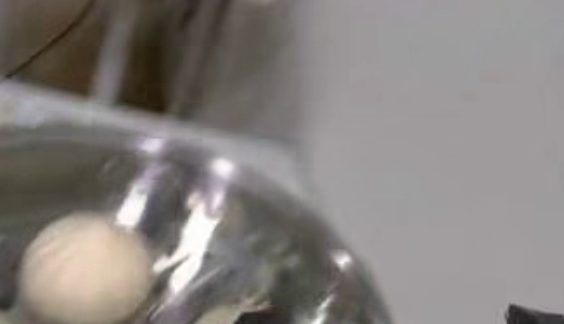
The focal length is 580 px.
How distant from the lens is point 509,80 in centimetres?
54.4

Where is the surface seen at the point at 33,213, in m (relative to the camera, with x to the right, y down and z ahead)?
(-0.165, 0.036, 0.416)

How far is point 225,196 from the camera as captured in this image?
44.3 centimetres

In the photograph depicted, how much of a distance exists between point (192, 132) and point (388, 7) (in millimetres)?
333

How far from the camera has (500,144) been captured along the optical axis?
0.54m

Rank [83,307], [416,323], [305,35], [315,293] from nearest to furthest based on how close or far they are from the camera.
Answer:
[83,307] < [315,293] < [416,323] < [305,35]

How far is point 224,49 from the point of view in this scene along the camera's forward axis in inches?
62.22

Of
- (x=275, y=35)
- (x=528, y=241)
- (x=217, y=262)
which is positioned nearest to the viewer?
(x=217, y=262)

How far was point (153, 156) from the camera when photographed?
44.2cm

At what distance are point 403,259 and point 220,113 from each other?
903mm

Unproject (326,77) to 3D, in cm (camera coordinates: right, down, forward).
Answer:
(7.7, -14.1, 96.8)

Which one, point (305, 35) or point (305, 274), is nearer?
point (305, 274)

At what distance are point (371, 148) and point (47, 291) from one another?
50.3 cm

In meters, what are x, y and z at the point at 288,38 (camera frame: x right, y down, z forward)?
(0.017, -0.246, 1.179)

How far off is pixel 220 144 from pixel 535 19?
46.9 centimetres

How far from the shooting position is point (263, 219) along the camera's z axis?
43.3 cm

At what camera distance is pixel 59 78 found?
5.597ft

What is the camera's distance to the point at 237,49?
57.98 inches

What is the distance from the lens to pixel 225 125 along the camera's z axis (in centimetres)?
141.8

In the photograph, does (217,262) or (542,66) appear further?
(542,66)

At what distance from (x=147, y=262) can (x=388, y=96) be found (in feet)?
1.50

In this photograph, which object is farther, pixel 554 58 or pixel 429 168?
pixel 429 168

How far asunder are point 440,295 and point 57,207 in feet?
1.20
